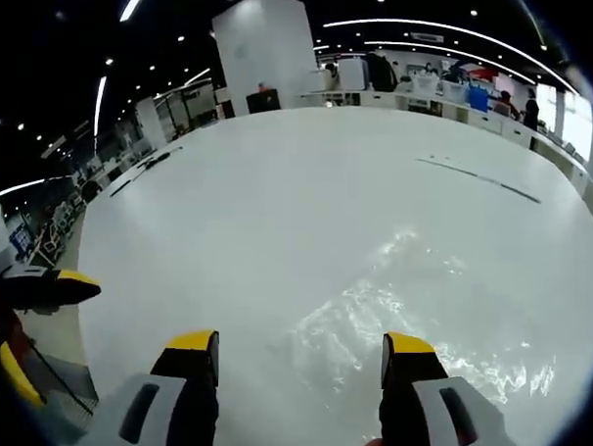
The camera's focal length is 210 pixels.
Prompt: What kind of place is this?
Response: a large indoor office or lab

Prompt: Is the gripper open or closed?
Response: The gripper is open.

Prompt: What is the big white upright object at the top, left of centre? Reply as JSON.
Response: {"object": "pillar"}

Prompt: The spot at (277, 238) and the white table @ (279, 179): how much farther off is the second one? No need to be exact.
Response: about 11 centimeters

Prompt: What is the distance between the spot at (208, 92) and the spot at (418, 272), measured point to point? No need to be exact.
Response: about 588 centimeters

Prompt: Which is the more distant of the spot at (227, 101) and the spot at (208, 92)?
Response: the spot at (208, 92)

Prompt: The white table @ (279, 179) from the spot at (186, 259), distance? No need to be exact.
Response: about 19 centimeters

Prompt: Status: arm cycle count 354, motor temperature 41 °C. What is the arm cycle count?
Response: The arm cycle count is 354.

